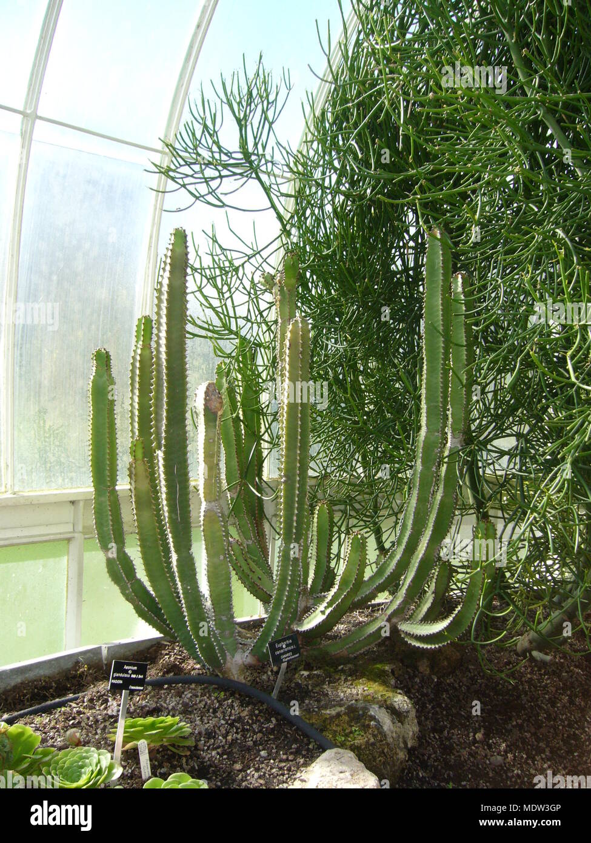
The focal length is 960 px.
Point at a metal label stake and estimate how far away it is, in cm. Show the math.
Position in the image: (120, 728)
Opposite edges: (116, 762), (125, 689)
Span in the image = sqrt((125 - 116)^2 + (762 - 689)^2) = 74 px
Actual span ≈ 18.6 cm
Distance = focal length * actual span / span in the image = 960 * 18.6 / 74 = 241.3 cm
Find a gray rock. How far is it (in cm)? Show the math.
Position in the image: (336, 772)
Opposite edges: (299, 774), (373, 773)
Span in the image = sqrt((373 - 299)^2 + (774 - 773)^2) = 74 px
Actual span ≈ 18.1 cm
Distance = focal length * actual span / span in the image = 960 * 18.1 / 74 = 234.8 cm
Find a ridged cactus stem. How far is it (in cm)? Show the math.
Position in the image: (427, 419)
Opposite edges: (390, 587), (445, 235)
Span in the image = sqrt((445 - 390)^2 + (587 - 235)^2) = 356 px
Actual span ≈ 106.5 cm
Distance = focal length * actual span / span in the image = 960 * 106.5 / 356 = 287.2 cm
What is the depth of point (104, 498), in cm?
294.6
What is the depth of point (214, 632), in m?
2.793
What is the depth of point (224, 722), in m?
2.673
